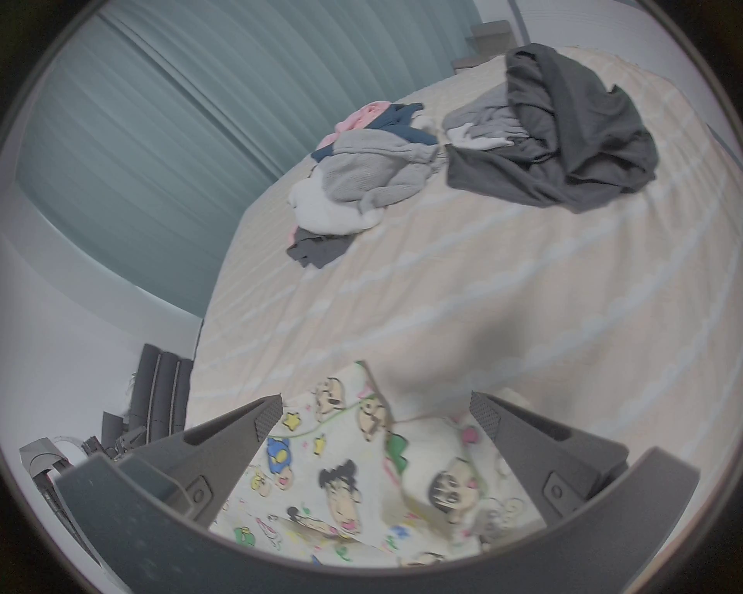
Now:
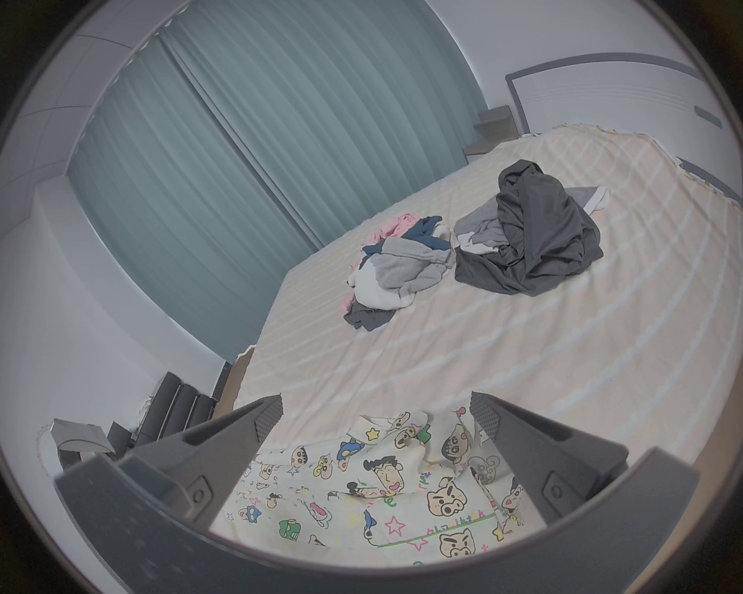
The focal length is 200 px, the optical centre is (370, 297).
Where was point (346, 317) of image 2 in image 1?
[290, 251]
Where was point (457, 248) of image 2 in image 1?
[448, 145]
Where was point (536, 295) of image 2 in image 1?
[581, 211]
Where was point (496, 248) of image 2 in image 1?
[510, 140]
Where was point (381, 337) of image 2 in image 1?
[333, 277]
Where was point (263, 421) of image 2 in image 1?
on the gripper
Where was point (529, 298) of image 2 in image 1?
[572, 216]
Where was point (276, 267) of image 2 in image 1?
[234, 208]
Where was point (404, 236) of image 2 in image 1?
[367, 127]
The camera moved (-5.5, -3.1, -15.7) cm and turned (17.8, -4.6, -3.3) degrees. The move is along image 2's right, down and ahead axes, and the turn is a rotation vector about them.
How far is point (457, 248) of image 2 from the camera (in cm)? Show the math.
Same point in image 1: (448, 145)
Lens distortion: too large to triangulate
Estimated depth ≈ 50.2 cm
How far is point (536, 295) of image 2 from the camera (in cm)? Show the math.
Same point in image 1: (581, 211)
Lens distortion: too large to triangulate
Estimated depth ≈ 30.0 cm
